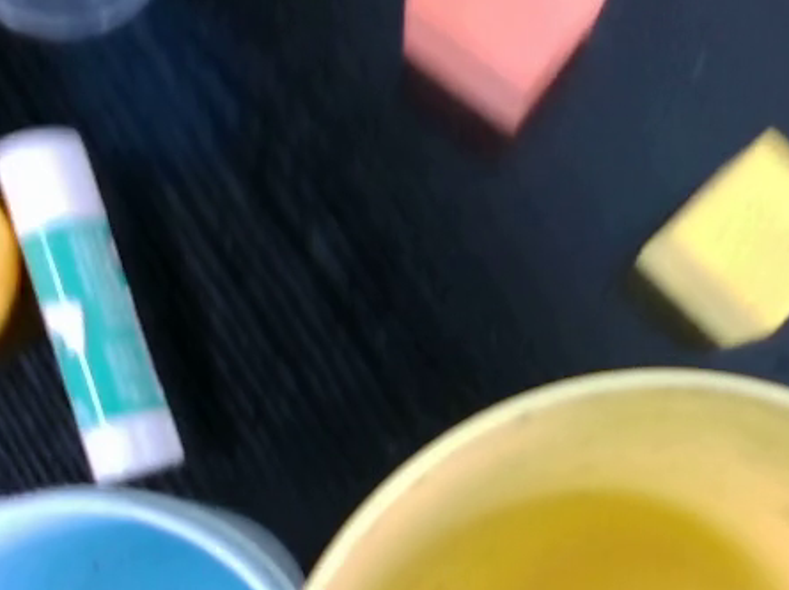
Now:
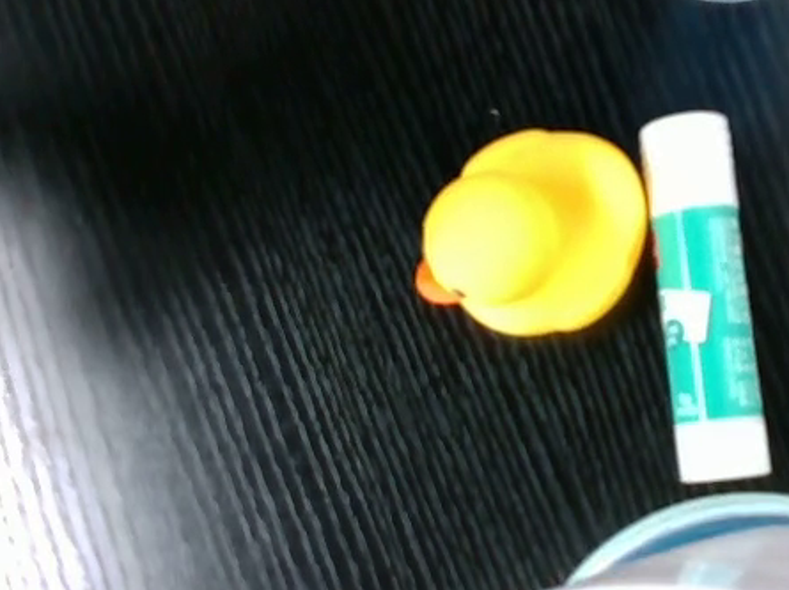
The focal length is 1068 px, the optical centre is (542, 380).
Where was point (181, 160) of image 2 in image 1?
out of view
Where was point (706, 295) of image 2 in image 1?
[79, 305]
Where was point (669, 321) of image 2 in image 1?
[52, 334]
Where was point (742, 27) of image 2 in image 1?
[92, 57]
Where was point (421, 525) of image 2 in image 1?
out of view
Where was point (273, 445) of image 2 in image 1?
out of view
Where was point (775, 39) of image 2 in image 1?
[126, 60]
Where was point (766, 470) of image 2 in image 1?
[180, 458]
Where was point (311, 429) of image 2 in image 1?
out of view
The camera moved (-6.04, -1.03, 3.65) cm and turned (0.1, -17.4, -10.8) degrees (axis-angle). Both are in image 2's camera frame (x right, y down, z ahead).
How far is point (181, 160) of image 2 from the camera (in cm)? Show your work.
Match in image 1: out of view, so can't triangulate
Estimated depth ≈ 28.9 cm
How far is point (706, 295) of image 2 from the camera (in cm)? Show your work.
Match in image 1: (79, 305)
Lens distortion: small
Without the rotation = (79, 305) rotated by (-0.1, 17.4, 10.8) degrees = (447, 263)
Parallax in x = 447 - 706 = -259 px
Pixels from centre = 447 - 542 = -95 px
Depth = (focal length * move right - pixels from centre * move ahead) / parallax = (1068 * (-6.04) - (-95) * 3.65) / (-259) = (-6450.72 - (-346.75)) / (-259) = -6103.97 / (-259) = 23.6 cm
